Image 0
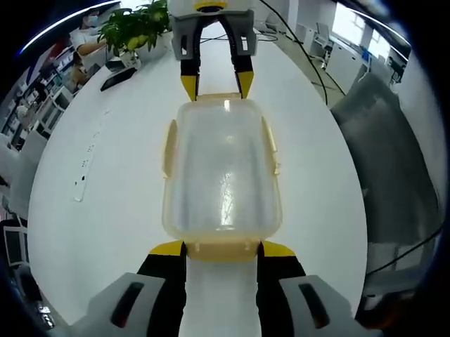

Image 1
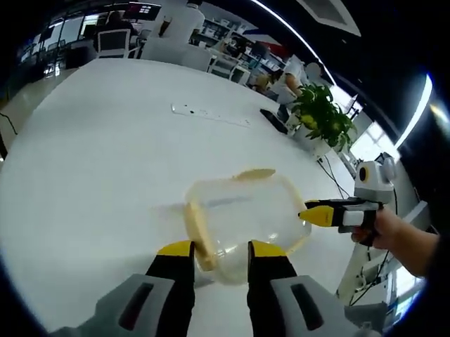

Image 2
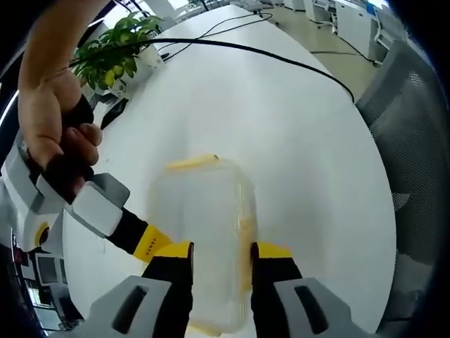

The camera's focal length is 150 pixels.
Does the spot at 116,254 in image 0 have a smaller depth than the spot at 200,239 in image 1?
no
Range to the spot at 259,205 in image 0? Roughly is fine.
about 18 cm
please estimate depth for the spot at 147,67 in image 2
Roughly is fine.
about 44 cm
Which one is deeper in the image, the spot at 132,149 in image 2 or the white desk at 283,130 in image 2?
the spot at 132,149 in image 2
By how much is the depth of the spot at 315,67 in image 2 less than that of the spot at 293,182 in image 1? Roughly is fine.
15 cm
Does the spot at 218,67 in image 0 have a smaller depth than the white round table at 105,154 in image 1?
no
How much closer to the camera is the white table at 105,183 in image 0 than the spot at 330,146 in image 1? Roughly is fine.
35 cm
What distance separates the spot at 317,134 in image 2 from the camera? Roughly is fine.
about 19 cm
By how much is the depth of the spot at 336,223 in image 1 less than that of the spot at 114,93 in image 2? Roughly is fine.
33 cm
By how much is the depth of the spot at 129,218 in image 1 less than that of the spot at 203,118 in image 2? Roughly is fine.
12 cm
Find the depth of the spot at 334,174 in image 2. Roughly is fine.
about 16 cm
